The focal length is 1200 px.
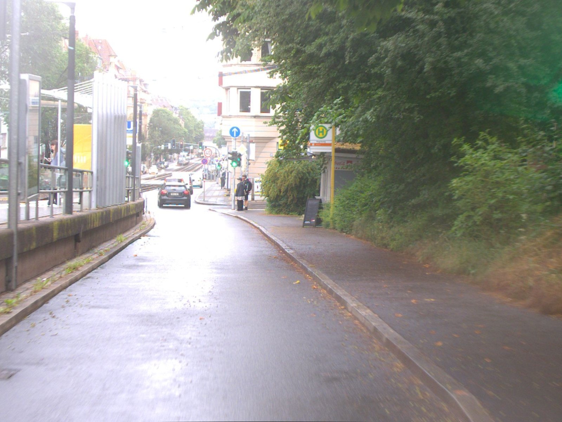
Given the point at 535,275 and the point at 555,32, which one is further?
the point at 555,32

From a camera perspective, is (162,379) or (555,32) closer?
(162,379)

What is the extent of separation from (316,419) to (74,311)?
675 cm

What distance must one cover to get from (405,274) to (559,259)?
380cm

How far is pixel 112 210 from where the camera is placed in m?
27.8

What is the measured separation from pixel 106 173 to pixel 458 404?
67.5 ft

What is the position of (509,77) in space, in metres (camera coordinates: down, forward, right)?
(-2.23, 20.31, 3.84)

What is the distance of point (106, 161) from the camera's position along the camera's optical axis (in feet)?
91.7

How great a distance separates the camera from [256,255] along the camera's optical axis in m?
26.0

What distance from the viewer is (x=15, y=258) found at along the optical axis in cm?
1497

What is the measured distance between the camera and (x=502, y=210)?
18.6 m

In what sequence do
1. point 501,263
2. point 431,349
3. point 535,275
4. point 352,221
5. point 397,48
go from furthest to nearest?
point 352,221, point 397,48, point 501,263, point 535,275, point 431,349

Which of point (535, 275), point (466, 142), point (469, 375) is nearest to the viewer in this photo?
point (469, 375)

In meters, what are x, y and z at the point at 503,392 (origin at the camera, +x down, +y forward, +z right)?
(1.26, 8.45, 1.55)

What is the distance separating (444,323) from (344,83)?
11393mm

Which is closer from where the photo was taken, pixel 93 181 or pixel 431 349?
pixel 431 349

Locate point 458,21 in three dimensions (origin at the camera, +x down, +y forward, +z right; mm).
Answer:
(-3269, 20961, 3084)

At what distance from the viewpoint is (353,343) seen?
38.6 ft

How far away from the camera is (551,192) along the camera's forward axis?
55.3ft

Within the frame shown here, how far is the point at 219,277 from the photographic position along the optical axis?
64.2ft

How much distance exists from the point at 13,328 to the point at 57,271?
7107mm

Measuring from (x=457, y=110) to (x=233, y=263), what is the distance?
5.17m

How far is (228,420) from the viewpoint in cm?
785
